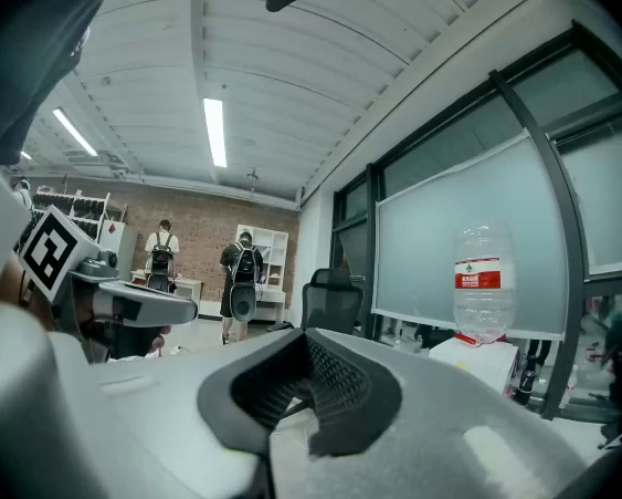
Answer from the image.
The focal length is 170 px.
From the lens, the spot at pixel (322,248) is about 2.56 m away.
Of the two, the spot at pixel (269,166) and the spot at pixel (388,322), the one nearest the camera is the spot at pixel (388,322).
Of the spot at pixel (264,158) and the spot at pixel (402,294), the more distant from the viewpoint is the spot at pixel (264,158).
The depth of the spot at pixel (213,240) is 2.89 m.
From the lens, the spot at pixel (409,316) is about 1.28 m away.
